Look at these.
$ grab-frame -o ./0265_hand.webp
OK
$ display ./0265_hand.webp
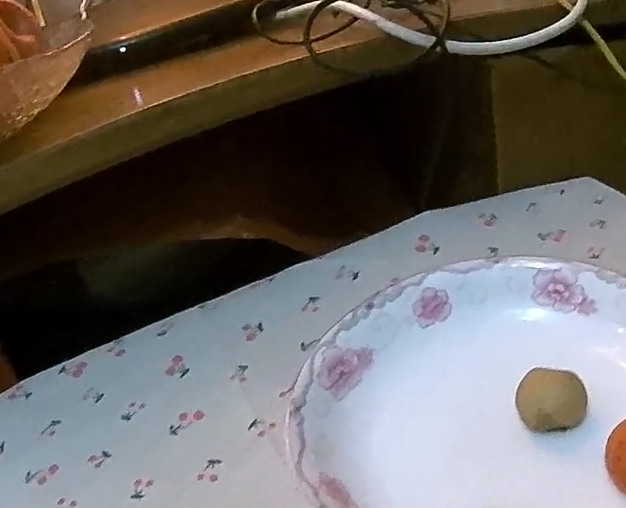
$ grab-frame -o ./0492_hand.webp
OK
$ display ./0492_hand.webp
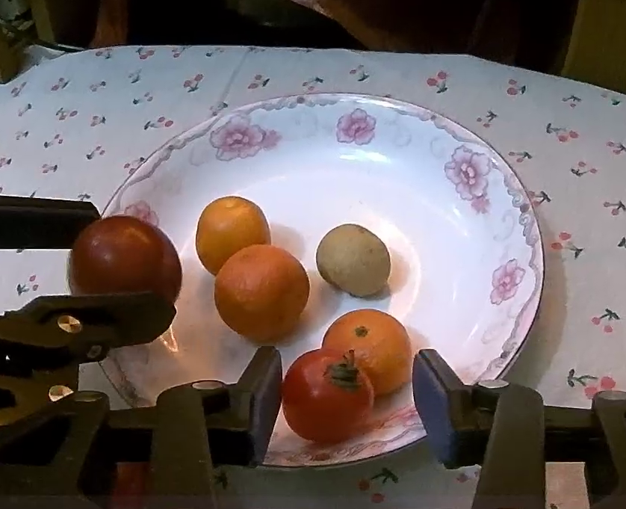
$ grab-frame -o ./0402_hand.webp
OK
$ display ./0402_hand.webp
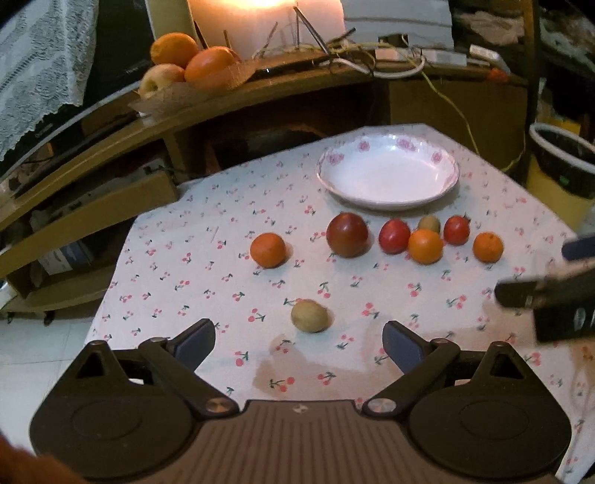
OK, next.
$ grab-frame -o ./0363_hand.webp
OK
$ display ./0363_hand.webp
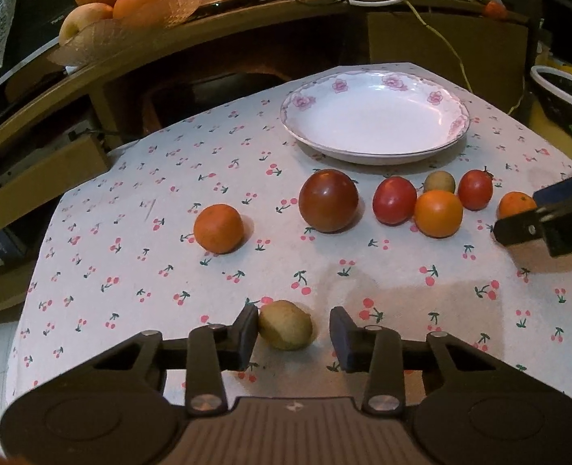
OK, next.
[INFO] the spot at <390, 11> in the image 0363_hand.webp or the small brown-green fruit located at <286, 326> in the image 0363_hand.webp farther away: The spot at <390, 11> in the image 0363_hand.webp.
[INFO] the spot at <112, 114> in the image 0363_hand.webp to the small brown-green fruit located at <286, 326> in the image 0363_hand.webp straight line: 37.7 cm.
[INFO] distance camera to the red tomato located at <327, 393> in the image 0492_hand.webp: 15.3 cm.
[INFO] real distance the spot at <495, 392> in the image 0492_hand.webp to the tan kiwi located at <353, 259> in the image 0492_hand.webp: 11.7 cm.
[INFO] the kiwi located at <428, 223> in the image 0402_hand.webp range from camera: 24.9 cm.
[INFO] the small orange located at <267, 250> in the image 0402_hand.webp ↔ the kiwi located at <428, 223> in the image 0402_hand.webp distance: 15.9 cm.
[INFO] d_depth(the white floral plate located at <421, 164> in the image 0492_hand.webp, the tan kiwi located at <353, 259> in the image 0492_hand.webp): 4.1 cm.
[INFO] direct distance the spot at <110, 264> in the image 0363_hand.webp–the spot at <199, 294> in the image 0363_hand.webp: 10.0 cm.
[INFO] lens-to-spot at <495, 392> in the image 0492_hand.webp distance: 9.7 cm.
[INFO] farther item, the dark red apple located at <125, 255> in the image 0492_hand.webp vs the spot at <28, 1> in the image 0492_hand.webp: The spot at <28, 1> in the image 0492_hand.webp.
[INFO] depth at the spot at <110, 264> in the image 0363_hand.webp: 22.6 cm.
